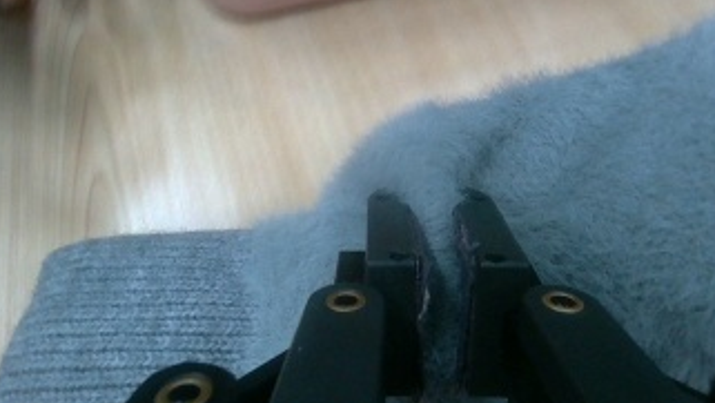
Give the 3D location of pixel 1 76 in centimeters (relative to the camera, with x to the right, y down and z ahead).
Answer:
(-16.7, -5.9, 23.3)

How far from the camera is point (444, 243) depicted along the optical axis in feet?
0.32

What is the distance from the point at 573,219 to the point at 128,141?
189 mm

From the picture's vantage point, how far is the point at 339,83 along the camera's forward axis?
0.756 feet

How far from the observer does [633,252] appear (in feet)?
0.32

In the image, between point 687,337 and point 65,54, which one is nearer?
point 687,337

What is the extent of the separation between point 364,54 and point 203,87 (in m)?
0.08

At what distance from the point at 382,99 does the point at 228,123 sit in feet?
0.23

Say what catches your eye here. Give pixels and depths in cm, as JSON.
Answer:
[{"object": "ribbed cuff", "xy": [116, 348], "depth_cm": 9.9}]

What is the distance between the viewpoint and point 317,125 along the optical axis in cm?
22.0

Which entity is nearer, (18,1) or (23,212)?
(23,212)

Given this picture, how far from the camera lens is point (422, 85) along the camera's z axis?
0.23 m

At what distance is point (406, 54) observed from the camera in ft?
0.78

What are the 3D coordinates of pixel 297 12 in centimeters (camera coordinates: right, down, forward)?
(-3.1, -9.7, 25.1)

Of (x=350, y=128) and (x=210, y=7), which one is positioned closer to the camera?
(x=350, y=128)

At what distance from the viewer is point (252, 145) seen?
215mm

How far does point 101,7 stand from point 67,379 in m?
0.22

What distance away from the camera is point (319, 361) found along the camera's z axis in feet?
0.19
